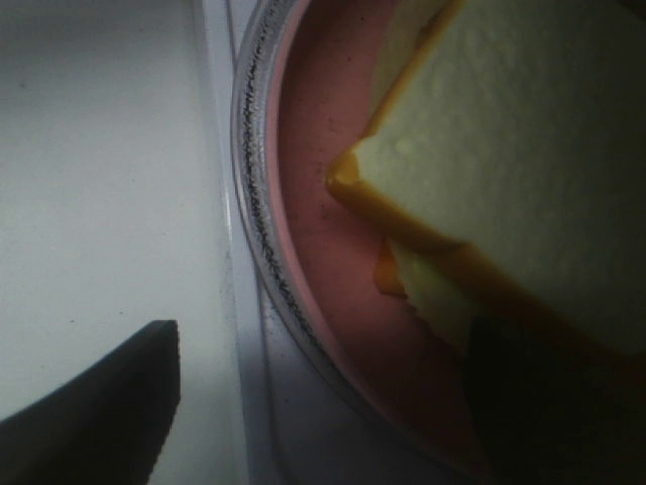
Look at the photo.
- distance from point (98, 367) to point (442, 370)? In centimetres, please.
- 12.0 cm.
- What depth does the camera see point (614, 429) at? In centimetres, please.
- 7.2 cm.
- From where the camera sits, does point (590, 311) lie nearer than point (98, 367)? Reply YES or NO.
- NO.
- Give me the depth of point (25, 275). In centimetres, please.
- 19.8 cm.
- Checking: how far is point (241, 389) from my camera right now? In centimetres, please.
- 17.2 cm.
- Depth reading at point (442, 370)? In centimetres, please.
- 17.6 cm.
- What's the z-distance of point (459, 51) from the camera? In centimetres, please.
- 13.8 cm.
